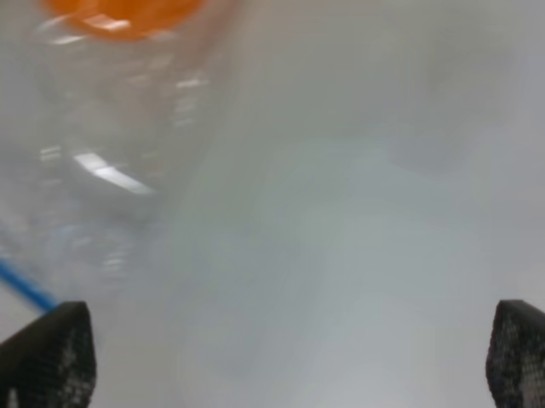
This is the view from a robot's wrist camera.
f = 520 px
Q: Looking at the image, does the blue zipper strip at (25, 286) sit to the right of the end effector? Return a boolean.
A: False
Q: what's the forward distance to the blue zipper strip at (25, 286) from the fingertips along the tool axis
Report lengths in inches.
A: Looks like 6.5 in.
